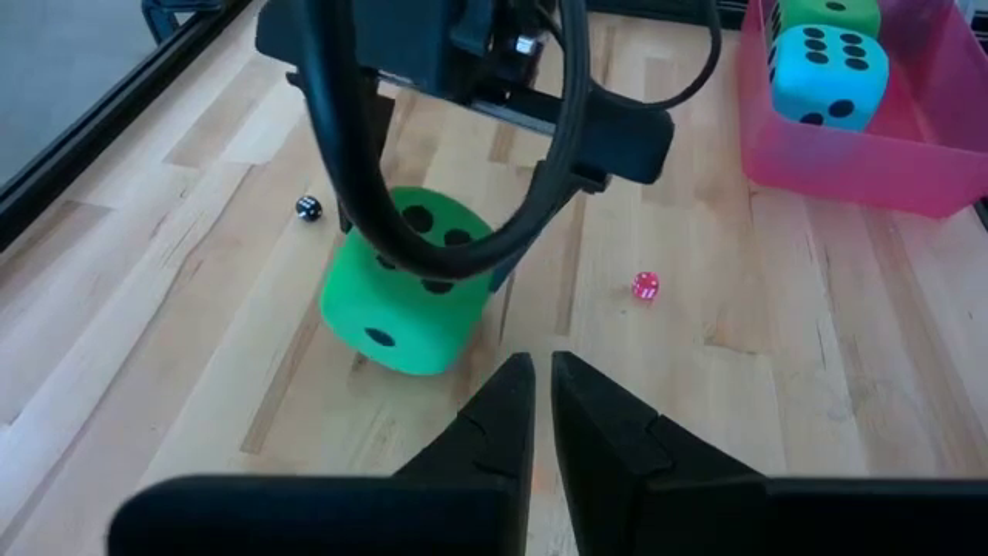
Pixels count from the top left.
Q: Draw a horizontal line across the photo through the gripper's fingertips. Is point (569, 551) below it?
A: yes
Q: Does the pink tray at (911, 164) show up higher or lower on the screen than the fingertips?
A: higher
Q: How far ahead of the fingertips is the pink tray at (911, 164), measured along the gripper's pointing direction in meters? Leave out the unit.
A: 0.279
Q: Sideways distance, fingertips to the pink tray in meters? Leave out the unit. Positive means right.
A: 0.295
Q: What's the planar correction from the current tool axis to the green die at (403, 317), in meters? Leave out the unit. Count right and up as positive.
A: [-0.057, -0.043]
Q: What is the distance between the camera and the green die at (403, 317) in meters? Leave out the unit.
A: 0.243
